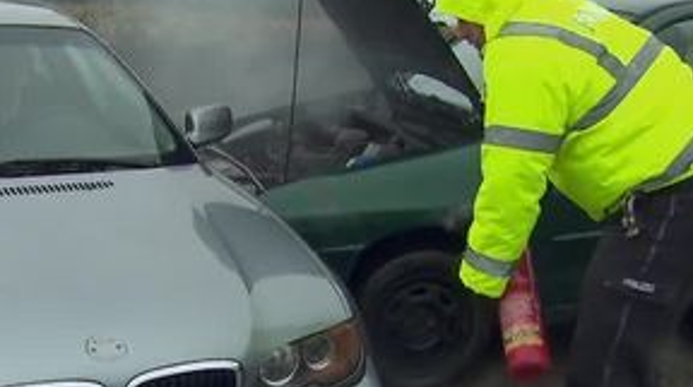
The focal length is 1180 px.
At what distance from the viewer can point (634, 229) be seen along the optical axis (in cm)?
305

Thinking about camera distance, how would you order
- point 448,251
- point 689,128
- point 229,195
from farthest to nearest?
point 448,251
point 229,195
point 689,128

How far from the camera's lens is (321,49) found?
16.9 ft

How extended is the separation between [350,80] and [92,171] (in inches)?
71.5

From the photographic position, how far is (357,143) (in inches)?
192

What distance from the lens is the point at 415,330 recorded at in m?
4.41

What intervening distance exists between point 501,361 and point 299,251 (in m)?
1.75

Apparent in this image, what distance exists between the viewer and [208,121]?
13.5 feet

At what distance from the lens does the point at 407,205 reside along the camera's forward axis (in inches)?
170

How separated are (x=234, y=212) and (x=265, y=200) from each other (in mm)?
890

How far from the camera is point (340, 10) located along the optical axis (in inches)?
187

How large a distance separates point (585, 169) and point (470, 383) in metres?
1.72

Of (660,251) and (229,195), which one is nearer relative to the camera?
(660,251)

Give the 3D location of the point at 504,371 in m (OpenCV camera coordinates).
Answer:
(0.61, 0.70, 4.68)

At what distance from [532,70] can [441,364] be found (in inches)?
73.4

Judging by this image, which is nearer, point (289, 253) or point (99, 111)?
point (289, 253)

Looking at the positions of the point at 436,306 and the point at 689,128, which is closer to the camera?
the point at 689,128

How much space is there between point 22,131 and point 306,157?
1.59 m

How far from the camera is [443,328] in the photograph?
445 centimetres

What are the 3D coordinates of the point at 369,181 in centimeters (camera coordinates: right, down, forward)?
(8, -4, 435)

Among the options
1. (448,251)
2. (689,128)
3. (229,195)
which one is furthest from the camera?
(448,251)

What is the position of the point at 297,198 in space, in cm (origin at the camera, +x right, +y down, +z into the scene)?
(-18, 2, 433)

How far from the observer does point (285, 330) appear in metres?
2.83
